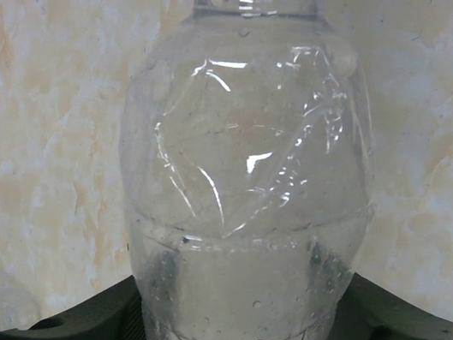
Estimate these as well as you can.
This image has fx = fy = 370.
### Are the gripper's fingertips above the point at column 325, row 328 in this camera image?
yes

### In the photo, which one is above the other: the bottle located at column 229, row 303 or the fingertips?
the fingertips

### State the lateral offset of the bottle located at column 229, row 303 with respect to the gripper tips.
left: 0.4 centimetres

